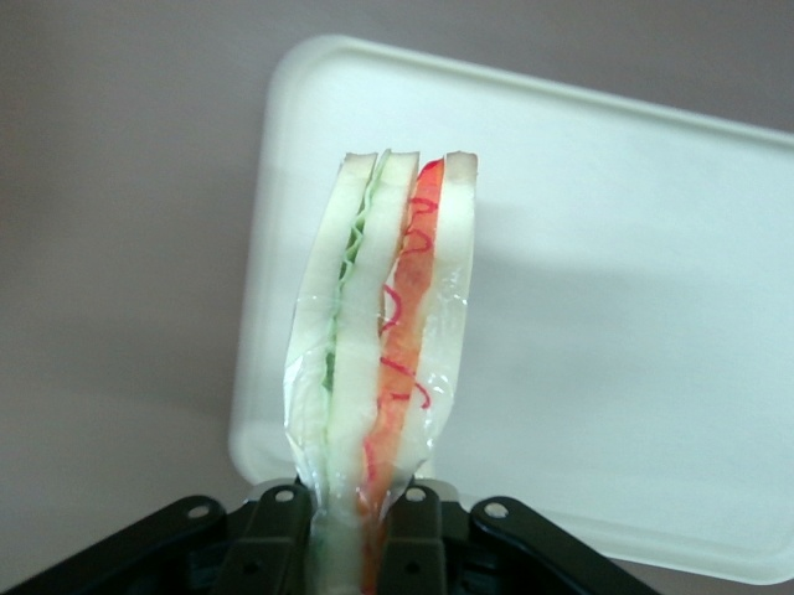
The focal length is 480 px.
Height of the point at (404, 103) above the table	0.0 cm
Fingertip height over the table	12.5 cm
